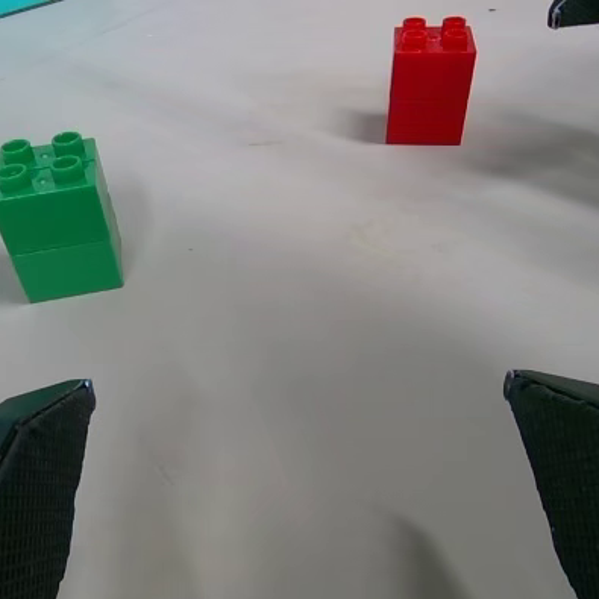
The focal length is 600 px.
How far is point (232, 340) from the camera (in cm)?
17.6
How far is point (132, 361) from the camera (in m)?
0.17
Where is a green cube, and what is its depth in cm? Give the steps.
Location: (55, 214)
Opposite edges: (40, 145), (67, 296)
Size in the image = √((67 − 40)² + (296 − 145)²) = 153 px
Real size ≈ 4.7 cm
Depth = focal length × real size / size in the image = 600 × 4.7 / 153 = 18.4 cm
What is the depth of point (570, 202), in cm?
21.2
